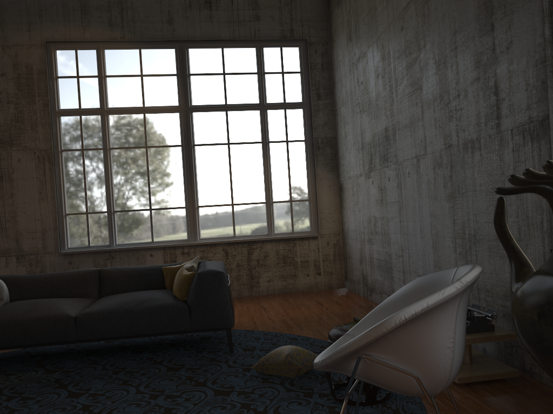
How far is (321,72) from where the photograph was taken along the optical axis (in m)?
8.28

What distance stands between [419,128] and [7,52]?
21.3ft

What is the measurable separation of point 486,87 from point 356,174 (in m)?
3.49

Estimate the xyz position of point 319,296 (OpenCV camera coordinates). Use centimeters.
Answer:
(68, 118, 762)

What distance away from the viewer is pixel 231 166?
8.13m

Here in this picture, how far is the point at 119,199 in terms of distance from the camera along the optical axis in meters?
7.87

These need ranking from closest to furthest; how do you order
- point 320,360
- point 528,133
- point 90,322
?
1. point 320,360
2. point 528,133
3. point 90,322

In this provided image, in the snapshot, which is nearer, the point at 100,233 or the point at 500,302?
the point at 500,302

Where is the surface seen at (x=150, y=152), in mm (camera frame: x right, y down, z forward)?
(-2091, -1156, 7937)

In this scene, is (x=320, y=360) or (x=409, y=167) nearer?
(x=320, y=360)

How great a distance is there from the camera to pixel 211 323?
4.62 meters

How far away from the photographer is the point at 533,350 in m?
2.53

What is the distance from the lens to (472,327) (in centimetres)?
353

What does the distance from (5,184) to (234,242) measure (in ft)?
12.2

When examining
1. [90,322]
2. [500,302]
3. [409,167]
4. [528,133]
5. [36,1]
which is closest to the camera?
[528,133]

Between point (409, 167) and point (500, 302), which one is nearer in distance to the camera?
point (500, 302)

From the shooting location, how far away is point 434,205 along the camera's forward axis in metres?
4.88

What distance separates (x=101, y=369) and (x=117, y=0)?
6071mm

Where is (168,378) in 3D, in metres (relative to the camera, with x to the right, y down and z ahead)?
(-0.91, 1.32, 4.03)

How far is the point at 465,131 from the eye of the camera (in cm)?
421

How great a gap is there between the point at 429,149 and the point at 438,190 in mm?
460

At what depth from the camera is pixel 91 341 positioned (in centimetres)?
454

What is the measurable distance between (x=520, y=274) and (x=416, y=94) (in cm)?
288
